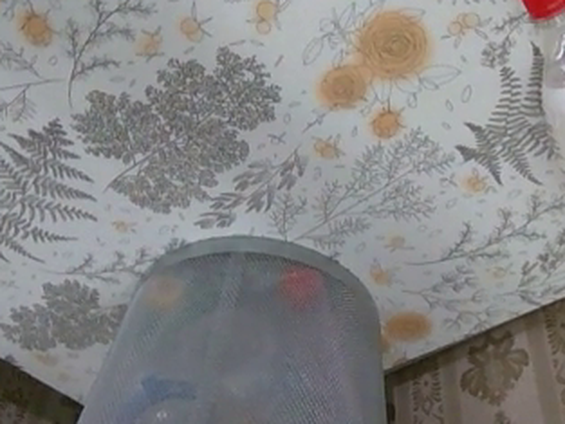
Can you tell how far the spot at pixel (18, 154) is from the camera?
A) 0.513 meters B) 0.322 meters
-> A)
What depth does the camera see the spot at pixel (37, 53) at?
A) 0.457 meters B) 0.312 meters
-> A)
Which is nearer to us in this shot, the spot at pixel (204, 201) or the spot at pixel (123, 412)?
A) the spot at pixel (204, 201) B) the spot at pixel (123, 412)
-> B)
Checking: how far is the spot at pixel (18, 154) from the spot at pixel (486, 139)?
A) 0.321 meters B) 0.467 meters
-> A)
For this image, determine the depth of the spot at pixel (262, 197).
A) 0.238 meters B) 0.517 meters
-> B)
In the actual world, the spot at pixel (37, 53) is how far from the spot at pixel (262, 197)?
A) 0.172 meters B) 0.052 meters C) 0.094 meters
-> A)
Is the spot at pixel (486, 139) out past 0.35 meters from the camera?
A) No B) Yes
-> B)
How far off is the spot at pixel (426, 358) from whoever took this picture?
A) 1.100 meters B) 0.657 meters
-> B)
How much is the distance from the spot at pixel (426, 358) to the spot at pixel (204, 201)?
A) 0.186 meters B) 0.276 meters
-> B)
